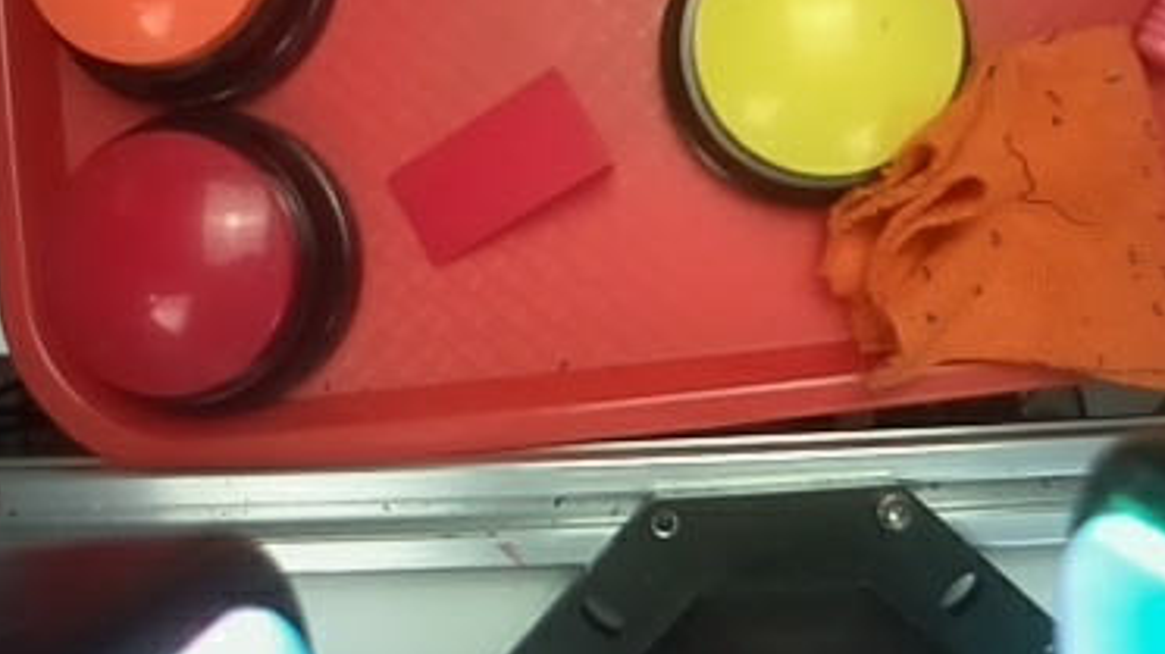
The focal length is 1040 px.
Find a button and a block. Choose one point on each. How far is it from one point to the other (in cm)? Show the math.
Button: pixel (183, 261), depth ≈ 26.3 cm
Block: pixel (502, 164), depth ≈ 29.4 cm
Gap across the image ≈ 8.2 cm
Depth gap = 29.4 - 26.3 = 3.1 cm
Straight-line distance = sqrt(gap across the image^2 + depth gap^2) = sqrt(8.2^2 + 3.1^2) = 8.8 cm
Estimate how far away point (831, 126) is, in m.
0.268
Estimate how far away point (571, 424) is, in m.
0.288
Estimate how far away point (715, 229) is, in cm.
30.2
